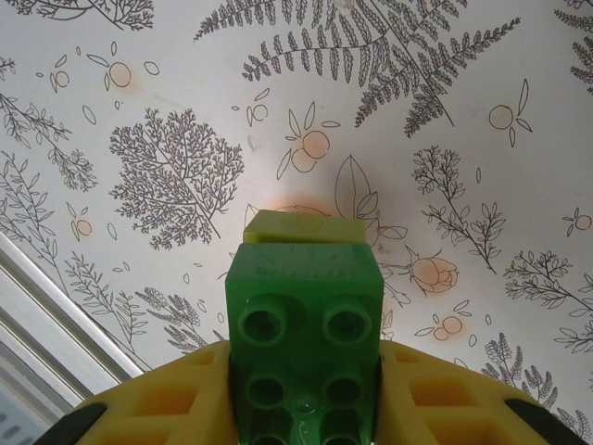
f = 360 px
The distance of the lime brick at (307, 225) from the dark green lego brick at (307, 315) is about 4.0 cm.
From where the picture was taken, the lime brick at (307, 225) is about 11.0 cm away.
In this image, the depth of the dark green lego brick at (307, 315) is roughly 7.5 cm.
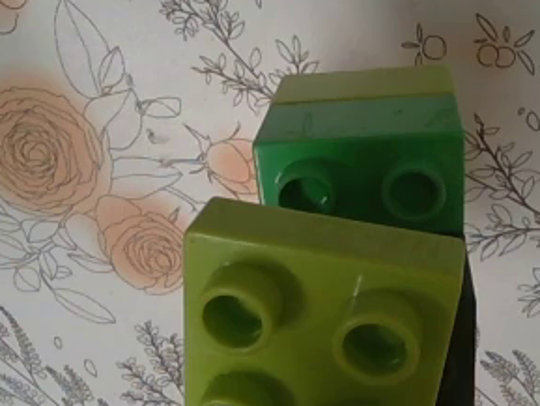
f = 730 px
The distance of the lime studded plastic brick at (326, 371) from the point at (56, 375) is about 17.3 cm.
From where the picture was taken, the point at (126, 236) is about 21.1 cm away.
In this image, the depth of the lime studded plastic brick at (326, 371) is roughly 8.6 cm.
